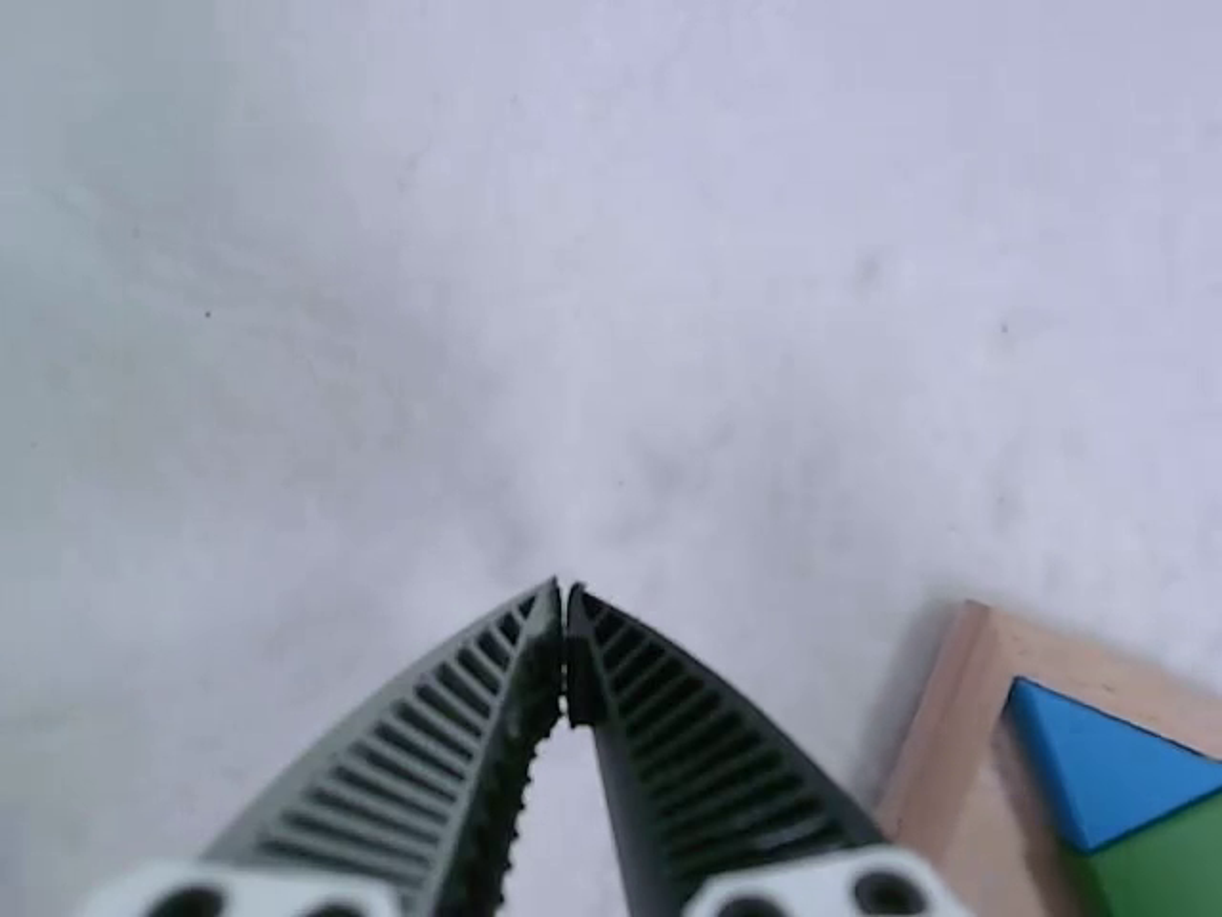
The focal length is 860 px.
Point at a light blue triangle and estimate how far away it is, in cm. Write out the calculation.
Position in the image: (1114, 774)
Edges: (1071, 842), (1123, 721)
Size in the image = √((1123 − 1071)² + (842 − 721)²) = 132 px
Real size ≈ 2.3 cm
Distance = focal length × real size ÷ size in the image = 860 × 2.3 ÷ 132 = 15.0 cm
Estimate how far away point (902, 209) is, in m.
0.160
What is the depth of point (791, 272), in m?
0.158
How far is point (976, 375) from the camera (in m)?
0.161
